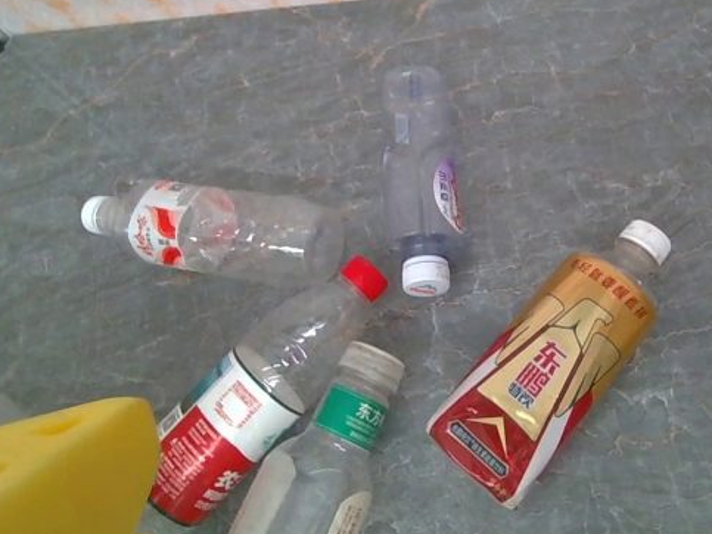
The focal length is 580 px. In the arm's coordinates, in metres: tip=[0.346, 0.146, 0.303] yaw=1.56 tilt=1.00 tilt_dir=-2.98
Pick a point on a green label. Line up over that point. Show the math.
Green label: at (351, 416)
Going straight down, the gripper lands at: (569, 510)
Gap right in the picture ≈ -0.120 m
Gap up in the picture ≈ 0.049 m
Picture right, in the arm's axes = (cos(yaw), sin(yaw)) = (cos(1.56), sin(1.56)) = (0.011, 1.000)
Picture up, in the arm's axes = (-sin(yaw), cos(yaw)) = (-1.000, 0.011)
Move = gap right × picture right + gap up × picture up = -0.120 × (0.011, 1.000) + 0.049 × (-1.000, 0.011) = (-0.050, -0.119) m
Target = tip + move = (0.346, 0.146) + (-0.050, -0.119) = (0.296, 0.027) m
Length of the move = √((-0.050)² + (-0.119)²) = 0.129 m
Lined up before moving (within 0.02 m)? 0.129 ≥ 0.02, so no
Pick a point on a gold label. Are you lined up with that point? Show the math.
Gold label: at (587, 320)
Going straight down, the gripper lands at: (569, 510)
Gap right in the picture ≈ 0.023 m
Gap up in the picture ≈ 0.091 m
Picture right, in the arm's axes = (cos(yaw), sin(yaw)) = (cos(1.56), sin(1.56)) = (0.011, 1.000)
Picture up, in the arm's axes = (-sin(yaw), cos(yaw)) = (-1.000, 0.011)
Move = gap right × picture right + gap up × picture up = 0.023 × (0.011, 1.000) + 0.091 × (-1.000, 0.011) = (-0.091, 0.024) m
Target = tip + move = (0.346, 0.146) + (-0.091, 0.024) = (0.255, 0.170) m
Length of the move = √((-0.091)² + 0.024²) = 0.094 m
Lined up (within 0.02 m)? 0.094 ≥ 0.02, so no
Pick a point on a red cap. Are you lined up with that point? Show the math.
Red cap: at (357, 272)
Going straight down, the gripper lands at: (569, 510)
Gap right in the picture ≈ -0.123 m
Gap up in the picture ≈ 0.143 m
Picture right, in the arm's axes = (cos(yaw), sin(yaw)) = (cos(1.56), sin(1.56)) = (0.011, 1.000)
Picture up, in the arm's axes = (-sin(yaw), cos(yaw)) = (-1.000, 0.011)
Move = gap right × picture right + gap up × picture up = -0.123 × (0.011, 1.000) + 0.143 × (-1.000, 0.011) = (-0.144, -0.121) m
Target = tip + move = (0.346, 0.146) + (-0.144, -0.121) = (0.202, 0.025) m
Length of the move = √((-0.144)² + (-0.121)²) = 0.188 m
Lined up (within 0.02 m)? 0.188 ≥ 0.02, so no
